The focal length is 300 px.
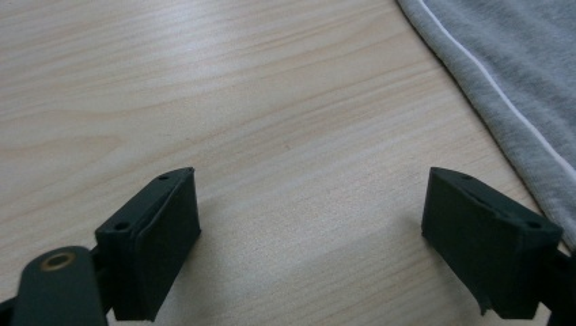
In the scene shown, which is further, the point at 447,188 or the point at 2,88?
the point at 2,88

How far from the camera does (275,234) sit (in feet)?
0.441

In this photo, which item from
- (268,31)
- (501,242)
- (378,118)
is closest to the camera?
(501,242)

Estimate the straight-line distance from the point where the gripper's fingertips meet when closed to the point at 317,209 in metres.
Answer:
0.030

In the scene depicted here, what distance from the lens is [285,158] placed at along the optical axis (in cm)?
15.2

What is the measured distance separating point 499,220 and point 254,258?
0.303 feet

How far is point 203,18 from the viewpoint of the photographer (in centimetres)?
19.9

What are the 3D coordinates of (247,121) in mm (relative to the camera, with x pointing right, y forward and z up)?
(-22, 162, 23)

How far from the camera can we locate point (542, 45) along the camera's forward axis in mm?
172

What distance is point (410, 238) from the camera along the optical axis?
0.134 meters

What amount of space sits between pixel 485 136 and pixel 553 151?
1.13 inches

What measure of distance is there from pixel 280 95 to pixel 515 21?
0.155 meters

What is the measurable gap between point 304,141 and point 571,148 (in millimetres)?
127

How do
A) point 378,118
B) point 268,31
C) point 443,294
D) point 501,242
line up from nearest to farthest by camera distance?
point 501,242 < point 443,294 < point 378,118 < point 268,31

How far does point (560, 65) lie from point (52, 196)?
0.277 metres

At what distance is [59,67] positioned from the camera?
0.179m

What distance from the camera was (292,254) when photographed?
0.130 m

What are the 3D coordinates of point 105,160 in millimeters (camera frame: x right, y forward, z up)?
(-94, 151, 1)

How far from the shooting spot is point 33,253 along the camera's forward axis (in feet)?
0.426

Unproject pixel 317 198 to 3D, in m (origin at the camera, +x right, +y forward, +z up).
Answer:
(0.014, 0.142, -0.017)

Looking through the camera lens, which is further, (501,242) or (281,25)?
(281,25)

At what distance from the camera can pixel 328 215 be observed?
13.8 cm

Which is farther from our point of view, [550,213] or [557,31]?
[557,31]

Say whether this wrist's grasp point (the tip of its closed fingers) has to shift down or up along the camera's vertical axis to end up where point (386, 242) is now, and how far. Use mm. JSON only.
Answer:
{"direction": "down", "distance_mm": 28}

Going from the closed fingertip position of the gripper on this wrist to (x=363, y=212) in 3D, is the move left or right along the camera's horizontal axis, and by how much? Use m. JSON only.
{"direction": "right", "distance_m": 0.026}

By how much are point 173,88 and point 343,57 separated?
10.4cm

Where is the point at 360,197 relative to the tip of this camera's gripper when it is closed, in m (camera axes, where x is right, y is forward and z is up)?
(0.025, 0.029, -0.009)
